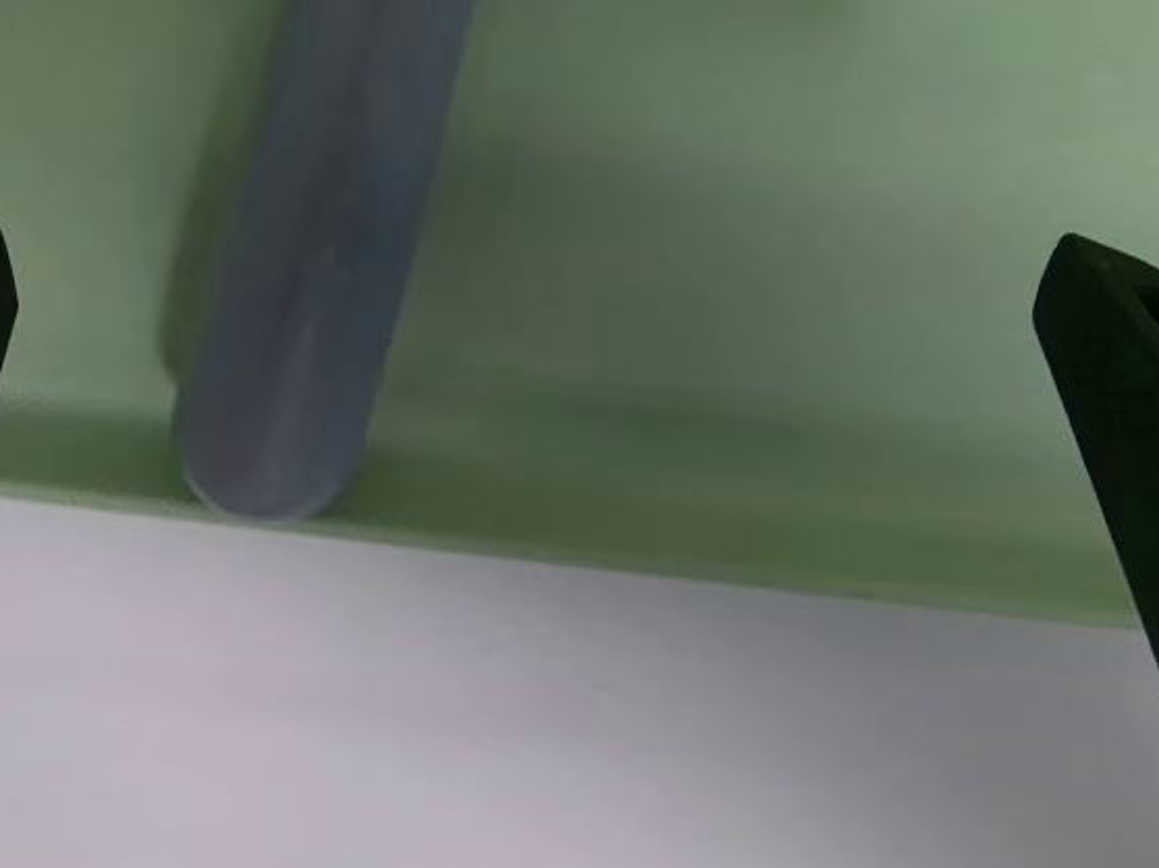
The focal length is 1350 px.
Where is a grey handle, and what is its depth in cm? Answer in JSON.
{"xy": [360, 84], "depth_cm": 14.2}
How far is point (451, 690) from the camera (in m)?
0.204
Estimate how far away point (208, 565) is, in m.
0.195
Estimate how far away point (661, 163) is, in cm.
16.1
